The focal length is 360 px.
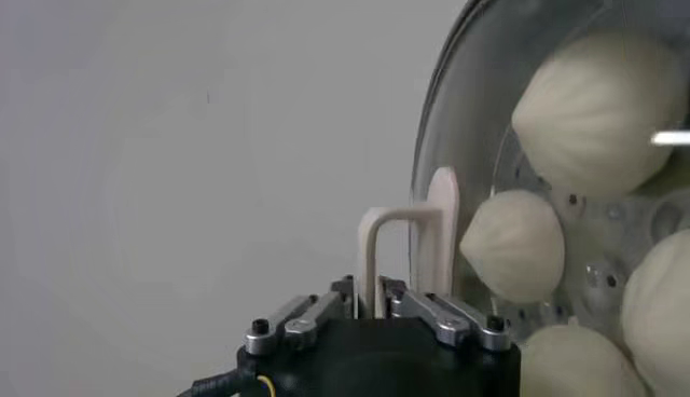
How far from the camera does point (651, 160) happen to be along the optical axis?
15.4 cm

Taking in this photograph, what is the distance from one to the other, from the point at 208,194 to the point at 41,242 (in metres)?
0.25

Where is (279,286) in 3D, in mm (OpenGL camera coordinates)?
(-102, -126, -529)

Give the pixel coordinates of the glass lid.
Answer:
(539, 206)

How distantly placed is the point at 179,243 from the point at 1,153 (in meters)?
0.27

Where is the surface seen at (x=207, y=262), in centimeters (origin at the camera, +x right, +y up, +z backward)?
(-20.6, -8.9, -51.8)

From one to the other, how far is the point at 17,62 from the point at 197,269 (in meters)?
0.36

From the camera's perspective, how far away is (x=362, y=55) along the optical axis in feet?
1.58

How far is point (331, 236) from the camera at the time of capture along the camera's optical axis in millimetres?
522

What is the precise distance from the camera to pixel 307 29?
473mm

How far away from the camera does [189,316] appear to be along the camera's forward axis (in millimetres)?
528

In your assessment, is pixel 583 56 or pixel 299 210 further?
pixel 299 210

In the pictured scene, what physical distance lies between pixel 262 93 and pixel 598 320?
442 mm

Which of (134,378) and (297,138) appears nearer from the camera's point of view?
(297,138)

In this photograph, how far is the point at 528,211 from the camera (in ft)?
0.74

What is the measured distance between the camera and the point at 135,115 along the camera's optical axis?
48.4cm

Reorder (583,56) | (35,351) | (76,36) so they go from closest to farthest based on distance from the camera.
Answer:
(583,56) < (76,36) < (35,351)

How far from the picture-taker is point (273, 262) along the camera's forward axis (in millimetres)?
523
